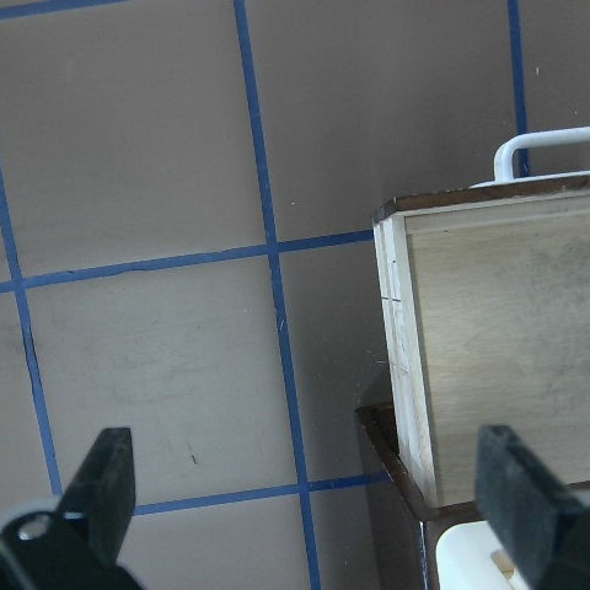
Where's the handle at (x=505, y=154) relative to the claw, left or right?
Right
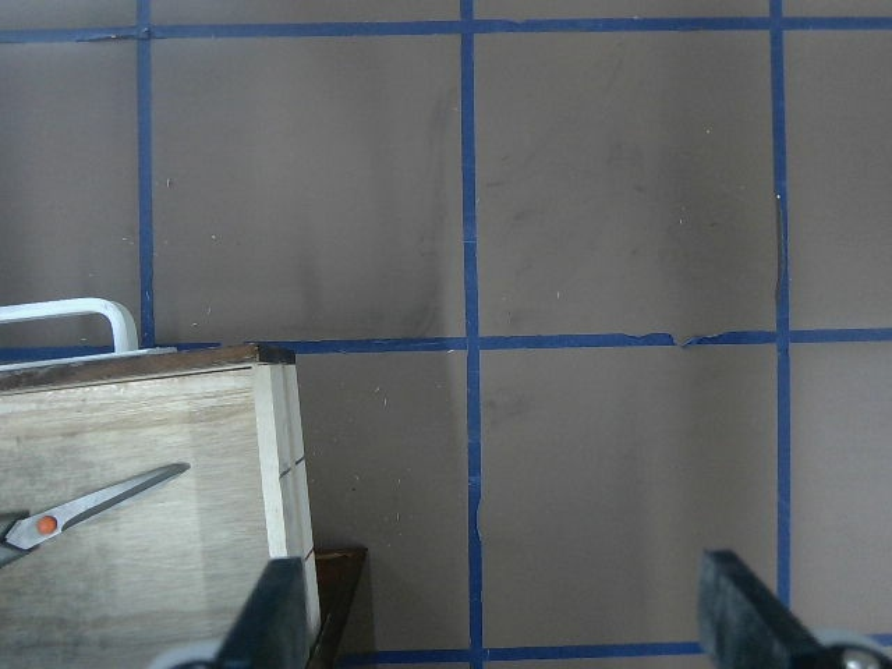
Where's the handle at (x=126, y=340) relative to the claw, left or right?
Left
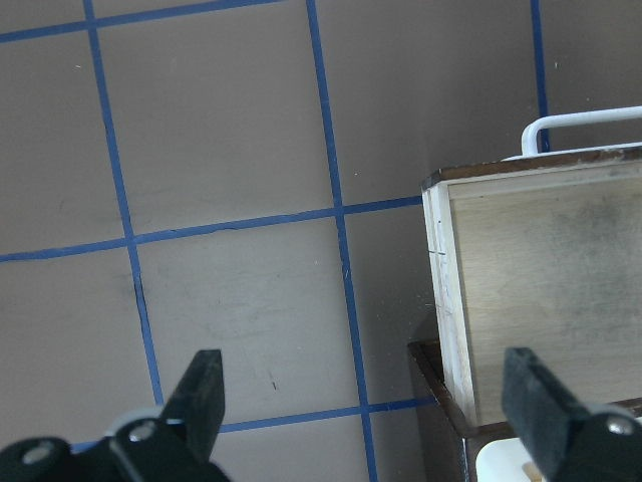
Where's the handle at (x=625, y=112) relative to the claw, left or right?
Right
